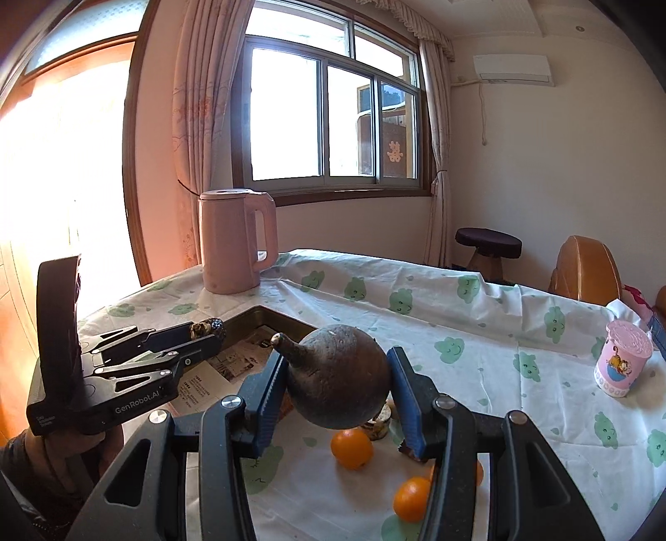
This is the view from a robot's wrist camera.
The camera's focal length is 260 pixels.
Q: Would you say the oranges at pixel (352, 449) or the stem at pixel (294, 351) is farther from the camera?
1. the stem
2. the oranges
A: 2. the oranges
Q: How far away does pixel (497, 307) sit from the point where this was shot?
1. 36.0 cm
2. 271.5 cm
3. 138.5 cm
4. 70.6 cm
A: 1. 36.0 cm
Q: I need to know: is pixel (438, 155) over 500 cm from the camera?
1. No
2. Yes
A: 1. No
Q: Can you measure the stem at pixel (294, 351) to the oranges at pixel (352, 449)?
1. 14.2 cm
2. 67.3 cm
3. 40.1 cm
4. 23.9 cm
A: 1. 14.2 cm
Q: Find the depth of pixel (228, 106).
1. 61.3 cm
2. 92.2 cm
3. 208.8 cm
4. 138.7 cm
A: 2. 92.2 cm
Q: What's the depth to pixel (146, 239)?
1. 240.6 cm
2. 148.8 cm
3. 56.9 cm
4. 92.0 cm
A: 4. 92.0 cm
